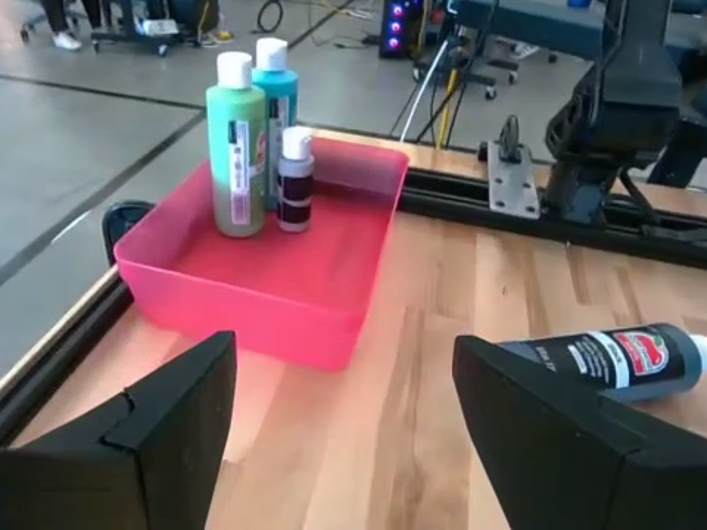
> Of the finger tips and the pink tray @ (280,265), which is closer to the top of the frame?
the pink tray @ (280,265)
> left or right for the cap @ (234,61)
left
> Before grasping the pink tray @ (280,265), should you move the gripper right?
no
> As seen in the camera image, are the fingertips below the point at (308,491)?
no
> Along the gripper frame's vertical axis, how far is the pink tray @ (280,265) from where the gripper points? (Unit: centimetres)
9.0 centimetres down
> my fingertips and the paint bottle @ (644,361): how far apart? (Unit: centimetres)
29.1 centimetres
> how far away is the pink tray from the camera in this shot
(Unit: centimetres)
43.7 centimetres
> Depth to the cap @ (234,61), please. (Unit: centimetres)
37.7 centimetres
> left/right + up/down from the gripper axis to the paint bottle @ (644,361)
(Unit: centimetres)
21.0 centimetres to the right / 10.5 centimetres down
